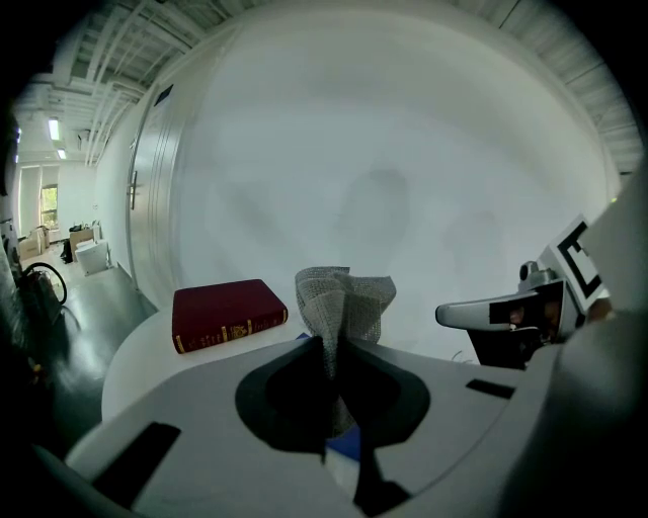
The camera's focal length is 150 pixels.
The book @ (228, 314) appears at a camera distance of 0.250 meters.
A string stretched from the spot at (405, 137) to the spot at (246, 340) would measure 0.649 meters.
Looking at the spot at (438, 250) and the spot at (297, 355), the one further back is the spot at (438, 250).
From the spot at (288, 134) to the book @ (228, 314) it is 0.544 meters.
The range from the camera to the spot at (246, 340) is 0.253 meters.
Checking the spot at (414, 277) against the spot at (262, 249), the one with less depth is the spot at (414, 277).
